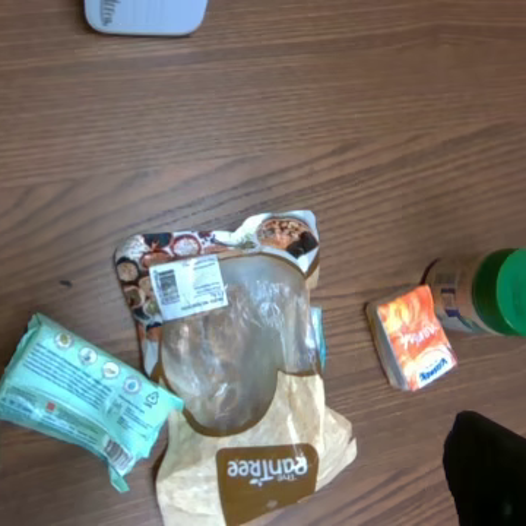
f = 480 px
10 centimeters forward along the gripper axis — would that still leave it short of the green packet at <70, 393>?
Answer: yes
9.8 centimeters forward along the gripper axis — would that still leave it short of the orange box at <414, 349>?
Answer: yes
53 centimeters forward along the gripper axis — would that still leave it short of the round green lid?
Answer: no
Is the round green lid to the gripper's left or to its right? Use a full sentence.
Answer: The side of the gripper that the round green lid is on is the right.
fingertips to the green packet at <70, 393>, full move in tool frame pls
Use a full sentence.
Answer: You'd move 9.8 centimeters to the left, 14.7 centimeters down and 17.7 centimeters forward.
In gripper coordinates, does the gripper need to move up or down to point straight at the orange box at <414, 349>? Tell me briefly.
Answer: It's down in the gripper's frame.
